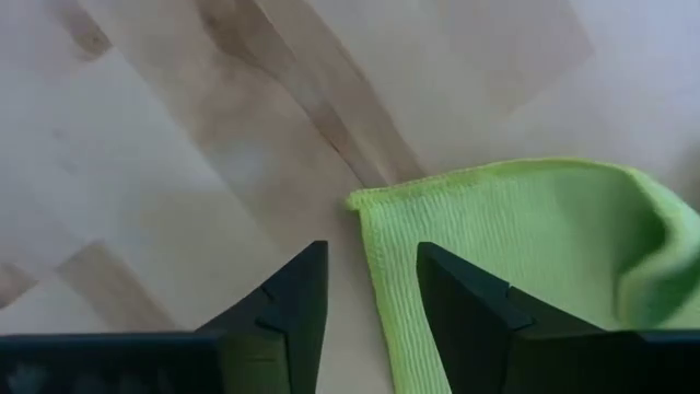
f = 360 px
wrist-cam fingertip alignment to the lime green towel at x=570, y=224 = Right by 7.0 cm / up by 0.1 cm
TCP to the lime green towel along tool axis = 2.0 cm
